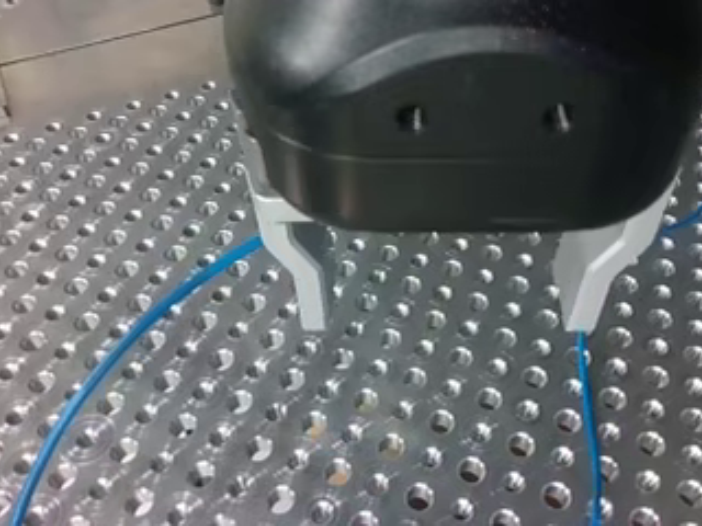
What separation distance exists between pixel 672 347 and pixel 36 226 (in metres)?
0.269

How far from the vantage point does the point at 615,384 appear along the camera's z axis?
239 millimetres

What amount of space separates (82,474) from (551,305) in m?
0.181

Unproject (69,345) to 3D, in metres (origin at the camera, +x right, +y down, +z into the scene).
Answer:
(-0.106, 0.031, 0.260)

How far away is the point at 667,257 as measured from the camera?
0.913 feet

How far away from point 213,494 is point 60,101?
23.7 centimetres

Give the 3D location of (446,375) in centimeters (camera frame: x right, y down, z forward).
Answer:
(3.5, 4.2, 24.4)

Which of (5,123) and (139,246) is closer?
(139,246)

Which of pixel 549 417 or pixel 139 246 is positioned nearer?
pixel 549 417

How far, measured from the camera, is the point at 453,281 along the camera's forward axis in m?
0.273

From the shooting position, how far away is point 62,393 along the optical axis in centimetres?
24.5

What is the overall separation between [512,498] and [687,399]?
78mm

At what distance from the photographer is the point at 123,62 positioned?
0.384 m

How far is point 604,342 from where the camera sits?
25.0cm

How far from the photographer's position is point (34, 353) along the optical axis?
0.257 metres

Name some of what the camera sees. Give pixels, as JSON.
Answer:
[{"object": "cable", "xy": [126, 347]}]

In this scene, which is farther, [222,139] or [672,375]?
[222,139]

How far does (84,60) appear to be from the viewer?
0.386 meters
